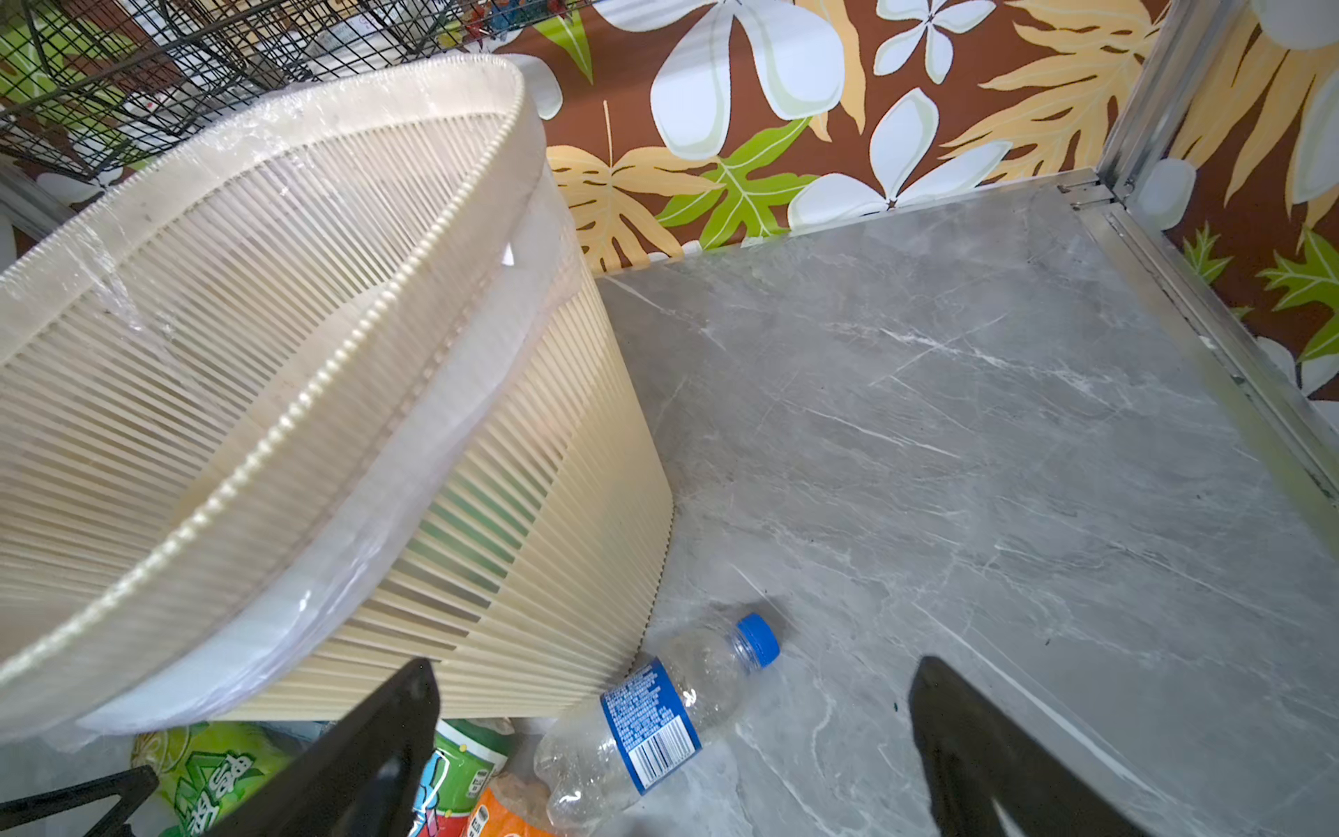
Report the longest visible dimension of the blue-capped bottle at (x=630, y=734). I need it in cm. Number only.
15.4
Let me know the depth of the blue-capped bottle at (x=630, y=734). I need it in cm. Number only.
26.5
